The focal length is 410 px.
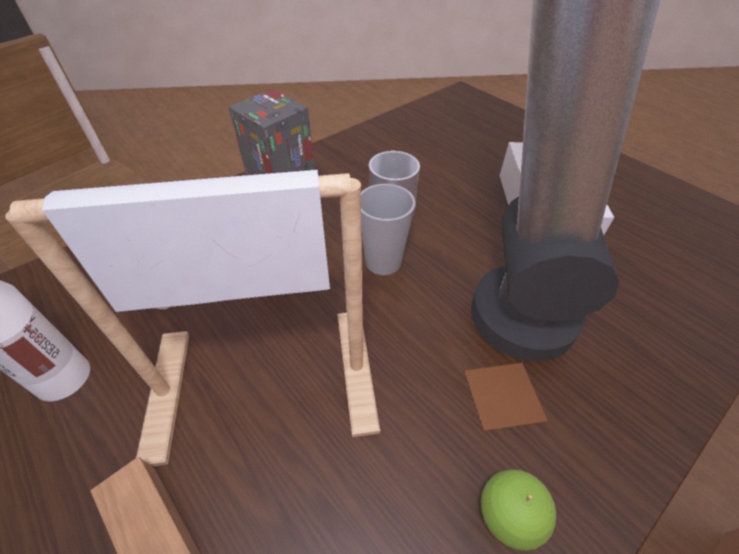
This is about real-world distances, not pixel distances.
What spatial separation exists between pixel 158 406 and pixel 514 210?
1.491 feet

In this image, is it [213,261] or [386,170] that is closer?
[213,261]

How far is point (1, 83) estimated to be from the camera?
1114mm

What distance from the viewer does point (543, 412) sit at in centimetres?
46.6

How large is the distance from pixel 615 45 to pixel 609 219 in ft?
1.218

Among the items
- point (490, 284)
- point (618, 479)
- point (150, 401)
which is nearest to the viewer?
point (618, 479)

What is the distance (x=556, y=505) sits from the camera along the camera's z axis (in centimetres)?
40.6

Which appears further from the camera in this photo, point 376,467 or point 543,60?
point 376,467

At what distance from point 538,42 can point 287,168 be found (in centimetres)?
34.7

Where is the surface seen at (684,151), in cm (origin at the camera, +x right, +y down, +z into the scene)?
(175.0, -69.6, 230.8)

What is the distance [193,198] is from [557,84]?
0.269 meters

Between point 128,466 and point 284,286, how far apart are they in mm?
234

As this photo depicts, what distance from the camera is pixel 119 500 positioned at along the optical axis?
0.372 metres

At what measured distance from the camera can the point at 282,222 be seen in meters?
0.300

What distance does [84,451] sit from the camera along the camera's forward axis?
438mm

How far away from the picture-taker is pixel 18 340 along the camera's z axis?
0.402 m

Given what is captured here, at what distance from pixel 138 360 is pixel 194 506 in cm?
15.2

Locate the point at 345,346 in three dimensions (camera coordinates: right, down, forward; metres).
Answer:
(-0.030, 0.086, 0.510)

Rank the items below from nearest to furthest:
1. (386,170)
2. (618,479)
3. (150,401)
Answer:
1. (618,479)
2. (150,401)
3. (386,170)

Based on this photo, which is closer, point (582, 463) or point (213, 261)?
point (213, 261)

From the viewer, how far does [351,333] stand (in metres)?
0.430

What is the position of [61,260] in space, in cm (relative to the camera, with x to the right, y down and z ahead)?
(-22.6, -1.2, 30.5)

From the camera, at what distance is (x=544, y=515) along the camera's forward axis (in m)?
0.351
